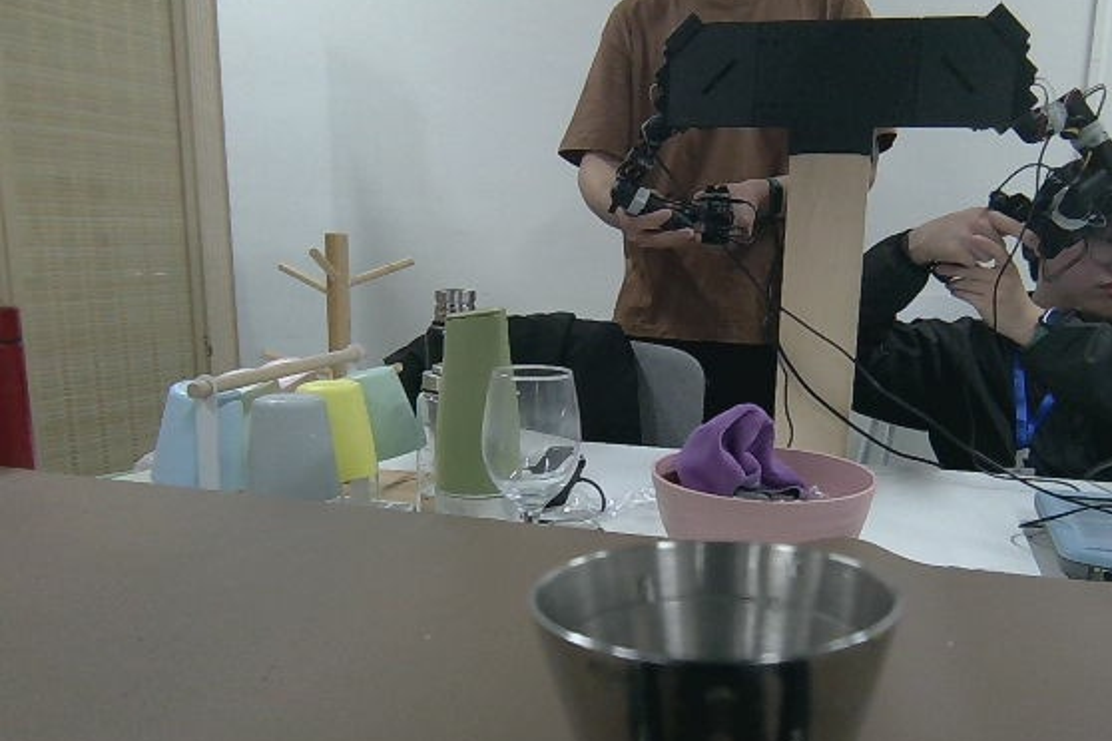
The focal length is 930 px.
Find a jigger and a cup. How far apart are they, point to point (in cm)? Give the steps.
Jigger: at (714, 664), depth ≈ 16.8 cm
Cup: at (289, 435), depth ≈ 74.0 cm
Offset across the image ≈ 29.5 cm
Depth offset = 74.0 − 16.8 = 57.2 cm
Straight-line distance = √(offset across the image² + depth offset²) = √(29.5² + 57.2²) = 64.4 cm
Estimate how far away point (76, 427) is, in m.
1.685
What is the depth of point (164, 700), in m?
0.387
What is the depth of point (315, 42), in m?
2.580
